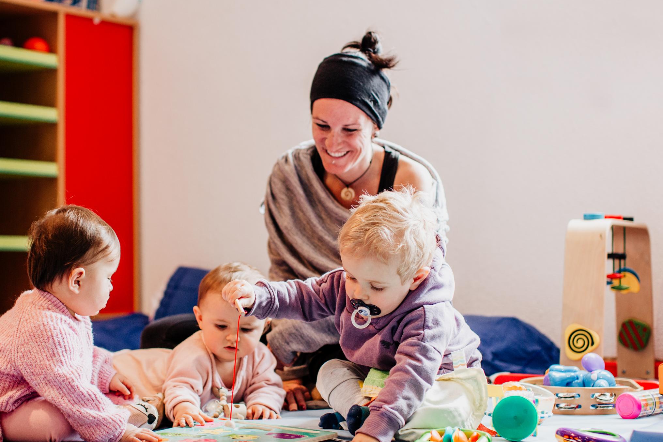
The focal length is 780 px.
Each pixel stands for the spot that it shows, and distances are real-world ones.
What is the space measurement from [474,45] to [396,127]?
0.36m

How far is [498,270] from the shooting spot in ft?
7.90

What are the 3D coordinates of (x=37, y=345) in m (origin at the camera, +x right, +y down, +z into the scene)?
(-0.47, 0.20, 1.22)

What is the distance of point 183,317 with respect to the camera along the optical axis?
188cm

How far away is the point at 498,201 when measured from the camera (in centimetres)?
241

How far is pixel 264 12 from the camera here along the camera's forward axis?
117 inches

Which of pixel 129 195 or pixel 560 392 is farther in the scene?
pixel 129 195

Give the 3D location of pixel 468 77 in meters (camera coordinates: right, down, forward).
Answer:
(0.43, -0.45, 2.48)

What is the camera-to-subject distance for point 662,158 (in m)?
2.15

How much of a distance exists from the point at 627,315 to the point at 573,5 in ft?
2.96

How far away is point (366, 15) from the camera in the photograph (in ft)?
8.83

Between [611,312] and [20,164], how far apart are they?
2.27 meters

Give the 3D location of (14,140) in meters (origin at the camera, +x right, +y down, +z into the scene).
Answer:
(-1.39, -0.36, 3.37)

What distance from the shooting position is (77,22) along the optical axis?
329 cm

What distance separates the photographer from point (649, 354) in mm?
2061

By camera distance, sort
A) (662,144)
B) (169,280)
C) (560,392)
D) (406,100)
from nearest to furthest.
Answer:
(560,392)
(662,144)
(406,100)
(169,280)

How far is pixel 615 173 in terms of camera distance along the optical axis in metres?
2.21

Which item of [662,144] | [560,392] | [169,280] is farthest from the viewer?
[169,280]

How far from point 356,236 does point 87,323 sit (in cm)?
50

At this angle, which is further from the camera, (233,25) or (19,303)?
(233,25)

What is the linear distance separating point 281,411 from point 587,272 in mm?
796

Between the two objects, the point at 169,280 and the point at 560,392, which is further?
the point at 169,280

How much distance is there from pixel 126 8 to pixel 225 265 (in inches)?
86.1
